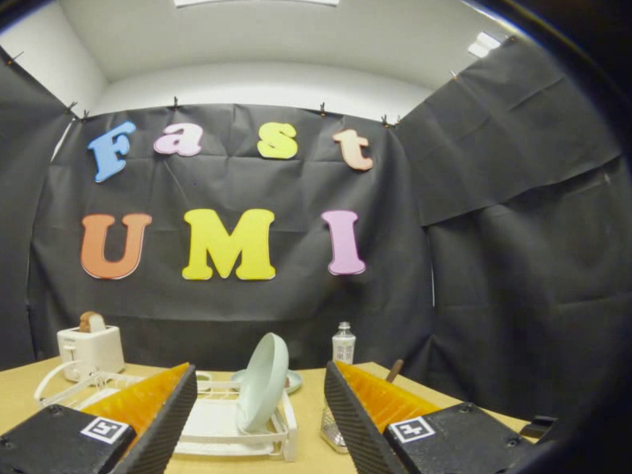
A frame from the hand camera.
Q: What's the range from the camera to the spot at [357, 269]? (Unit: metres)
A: approx. 1.055 m
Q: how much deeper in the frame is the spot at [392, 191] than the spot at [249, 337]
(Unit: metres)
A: approx. 0.345 m
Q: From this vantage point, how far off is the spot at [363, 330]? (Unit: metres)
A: approx. 0.984 m
